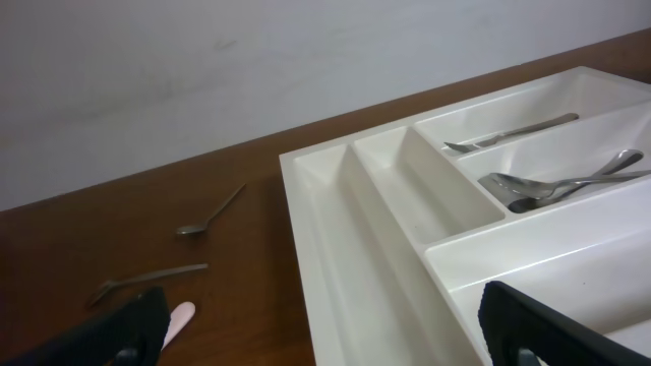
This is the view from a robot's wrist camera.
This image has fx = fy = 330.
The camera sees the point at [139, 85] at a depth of 53 centimetres.
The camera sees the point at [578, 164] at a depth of 36 centimetres.
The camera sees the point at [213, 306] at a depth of 32 centimetres.
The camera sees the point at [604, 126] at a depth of 35 centimetres.
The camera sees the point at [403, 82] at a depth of 61 centimetres.
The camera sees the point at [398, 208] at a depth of 37 centimetres.
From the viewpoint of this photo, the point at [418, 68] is 60 centimetres away.
